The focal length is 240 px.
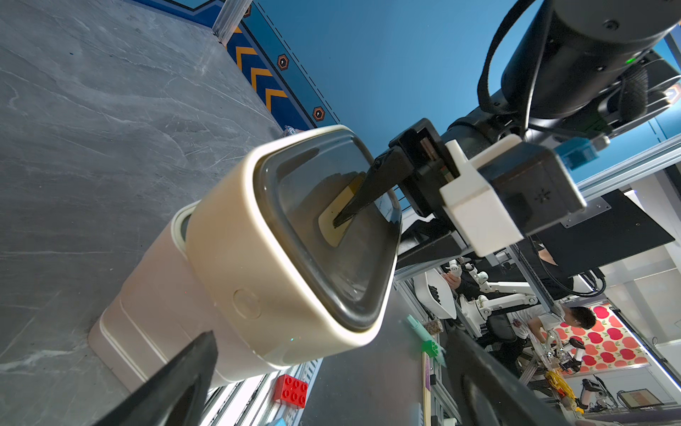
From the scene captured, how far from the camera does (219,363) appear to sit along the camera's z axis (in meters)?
0.180

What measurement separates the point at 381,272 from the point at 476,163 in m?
0.086

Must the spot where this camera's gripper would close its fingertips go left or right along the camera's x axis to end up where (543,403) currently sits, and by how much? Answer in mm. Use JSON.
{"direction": "right", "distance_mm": 56}

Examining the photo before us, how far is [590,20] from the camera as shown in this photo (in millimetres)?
125

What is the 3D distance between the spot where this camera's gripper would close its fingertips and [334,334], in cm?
1.6

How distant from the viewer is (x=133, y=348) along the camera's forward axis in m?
0.221

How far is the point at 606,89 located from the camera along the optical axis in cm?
16.2

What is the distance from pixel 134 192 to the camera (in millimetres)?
364

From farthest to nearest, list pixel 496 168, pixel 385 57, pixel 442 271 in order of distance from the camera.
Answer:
1. pixel 442 271
2. pixel 385 57
3. pixel 496 168

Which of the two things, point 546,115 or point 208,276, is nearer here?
point 208,276

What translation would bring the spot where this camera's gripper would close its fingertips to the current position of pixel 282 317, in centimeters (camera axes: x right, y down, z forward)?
(-2.5, -0.1, 2.1)

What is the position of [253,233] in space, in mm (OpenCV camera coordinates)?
(-35, 10, 104)

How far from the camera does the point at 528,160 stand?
9.9cm

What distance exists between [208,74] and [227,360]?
0.679 m

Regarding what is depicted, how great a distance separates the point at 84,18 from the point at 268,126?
1.315 ft

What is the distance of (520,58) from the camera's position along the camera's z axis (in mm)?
154

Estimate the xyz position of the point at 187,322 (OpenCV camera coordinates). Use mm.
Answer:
(-105, 76, 173)

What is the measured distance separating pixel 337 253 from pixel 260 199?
0.058m

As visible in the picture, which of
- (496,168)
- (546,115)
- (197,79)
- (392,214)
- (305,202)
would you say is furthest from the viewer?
(197,79)

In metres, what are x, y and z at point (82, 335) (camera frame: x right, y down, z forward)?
(-0.271, 0.128, 0.258)

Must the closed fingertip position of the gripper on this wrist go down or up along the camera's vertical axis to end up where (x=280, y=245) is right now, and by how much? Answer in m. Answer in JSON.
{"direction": "up", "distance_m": 0.035}

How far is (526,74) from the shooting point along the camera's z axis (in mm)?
154

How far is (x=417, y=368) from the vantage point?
71.4cm

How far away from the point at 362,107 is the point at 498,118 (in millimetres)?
622

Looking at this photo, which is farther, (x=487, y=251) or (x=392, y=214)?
(x=392, y=214)

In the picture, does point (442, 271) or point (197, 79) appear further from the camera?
point (442, 271)

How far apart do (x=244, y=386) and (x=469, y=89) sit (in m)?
0.794
